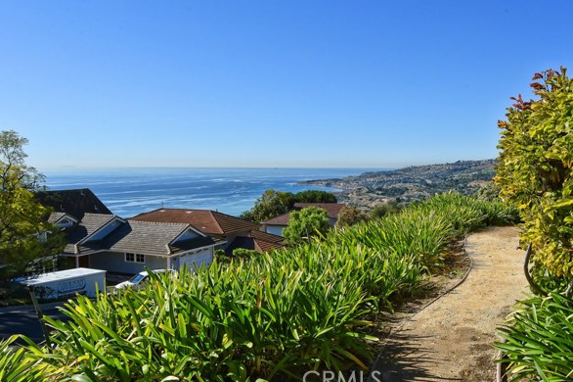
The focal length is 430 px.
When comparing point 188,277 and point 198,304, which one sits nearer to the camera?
point 198,304

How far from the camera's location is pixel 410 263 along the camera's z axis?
6.01 m

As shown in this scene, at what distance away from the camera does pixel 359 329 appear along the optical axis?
4527 mm

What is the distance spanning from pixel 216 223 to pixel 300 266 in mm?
32379

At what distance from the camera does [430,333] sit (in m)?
4.38

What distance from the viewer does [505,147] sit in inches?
146

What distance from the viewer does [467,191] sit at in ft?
42.7

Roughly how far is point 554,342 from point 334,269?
225 cm

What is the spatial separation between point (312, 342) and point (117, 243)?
2924cm

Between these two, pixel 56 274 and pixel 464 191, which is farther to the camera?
pixel 56 274

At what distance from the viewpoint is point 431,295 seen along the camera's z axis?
5837 millimetres

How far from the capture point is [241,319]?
321 centimetres

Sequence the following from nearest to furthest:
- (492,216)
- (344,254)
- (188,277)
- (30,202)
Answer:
(188,277) < (344,254) < (492,216) < (30,202)

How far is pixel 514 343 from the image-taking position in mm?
3205

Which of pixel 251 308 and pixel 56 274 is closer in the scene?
pixel 251 308

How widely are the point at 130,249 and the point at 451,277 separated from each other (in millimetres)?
26380

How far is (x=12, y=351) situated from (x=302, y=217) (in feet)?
84.3

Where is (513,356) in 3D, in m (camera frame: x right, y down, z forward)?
(1.71, 1.24, 3.19)

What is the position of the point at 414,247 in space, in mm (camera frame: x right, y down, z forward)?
(2049, 903, 6822)

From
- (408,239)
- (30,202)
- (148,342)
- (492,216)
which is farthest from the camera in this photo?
(30,202)

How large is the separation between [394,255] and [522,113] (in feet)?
10.4

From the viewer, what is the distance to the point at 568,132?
2664 mm

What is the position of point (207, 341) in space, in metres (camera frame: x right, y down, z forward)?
(-0.57, 1.08, 3.08)
